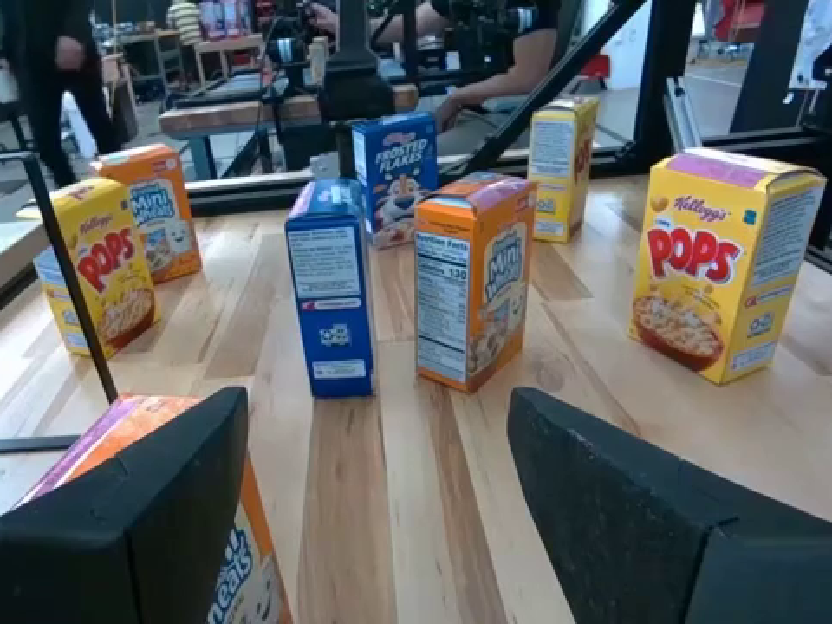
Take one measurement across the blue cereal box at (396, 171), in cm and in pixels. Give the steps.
True size ≈ 12.8 cm
Endpoints: (392, 116), (403, 244)
Apparent size = sqrt((403 - 392)^2 + (244 - 116)^2) = 128 px
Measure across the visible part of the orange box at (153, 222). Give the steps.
True size ≈ 12.8 cm
Endpoints: (132, 149), (170, 277)
Apparent size = sqrt((170 - 132)^2 + (277 - 149)^2) = 134 px
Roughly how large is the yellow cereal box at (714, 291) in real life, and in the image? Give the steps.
True size ≈ 12.9 cm
Endpoints: (699, 371), (742, 156)
Apparent size = sqrt((742 - 699)^2 + (371 - 156)^2) = 219 px
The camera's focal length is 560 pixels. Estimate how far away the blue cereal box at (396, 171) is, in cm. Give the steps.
Distance = focal length * true size / apparent size = 560 * 12.8 / 128 = 56.0 cm
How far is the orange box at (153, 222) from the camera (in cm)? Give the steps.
Distance = focal length * true size / apparent size = 560 * 12.8 / 134 = 53.5 cm
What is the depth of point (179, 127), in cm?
172.5
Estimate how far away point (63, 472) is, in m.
0.149
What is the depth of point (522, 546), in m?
0.258
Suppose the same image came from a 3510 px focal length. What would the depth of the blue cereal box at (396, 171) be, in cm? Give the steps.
Distance = focal length * true size / apparent size = 3510 * 12.8 / 128 = 351.0 cm
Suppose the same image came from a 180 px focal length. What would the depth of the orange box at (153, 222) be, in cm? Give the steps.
Distance = focal length * true size / apparent size = 180 * 12.8 / 134 = 17.2 cm
